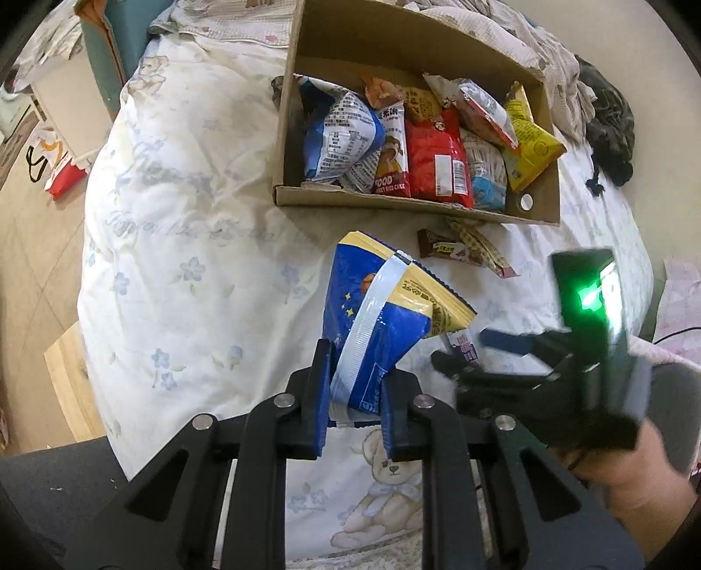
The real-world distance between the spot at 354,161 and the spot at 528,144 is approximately 0.195 meters.
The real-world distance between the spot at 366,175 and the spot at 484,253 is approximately 0.135 meters.
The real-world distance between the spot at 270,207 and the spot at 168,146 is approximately 0.151 meters.
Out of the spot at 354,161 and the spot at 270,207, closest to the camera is the spot at 354,161.
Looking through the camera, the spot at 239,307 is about 0.197 meters away.
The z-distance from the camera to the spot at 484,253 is 0.240 meters.
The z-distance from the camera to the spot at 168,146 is 0.215 meters.
